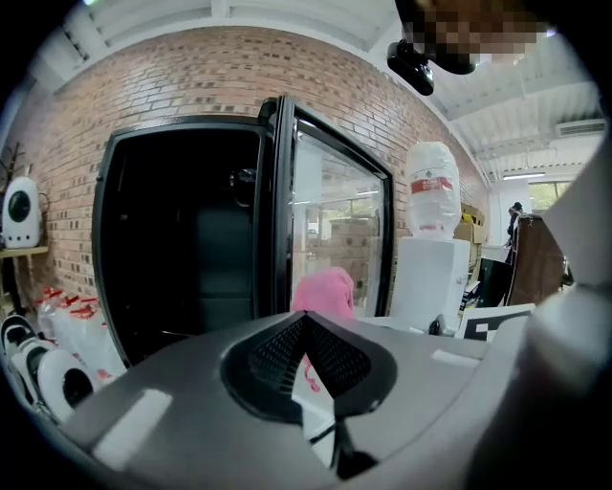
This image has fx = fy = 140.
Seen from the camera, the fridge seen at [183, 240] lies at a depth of 42.7 cm.
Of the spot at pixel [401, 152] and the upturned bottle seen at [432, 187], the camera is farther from the spot at pixel [401, 152].
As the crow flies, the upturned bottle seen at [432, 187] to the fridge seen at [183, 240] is 101.8 cm.
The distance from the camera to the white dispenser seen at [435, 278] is 46.8 cm.
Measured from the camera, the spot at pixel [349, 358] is 6.3 cm away.
